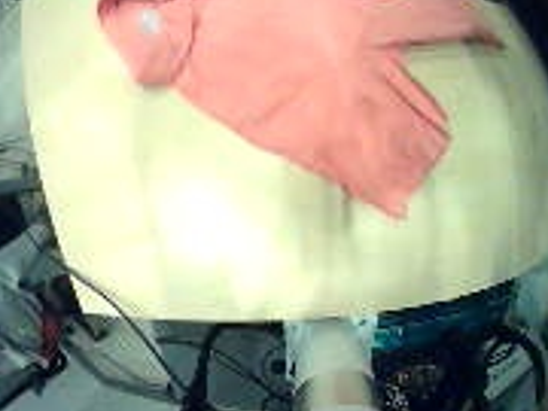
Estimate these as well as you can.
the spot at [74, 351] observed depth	1.180 metres.
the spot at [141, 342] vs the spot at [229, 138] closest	The spot at [229, 138].
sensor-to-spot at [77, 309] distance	1.031 metres.
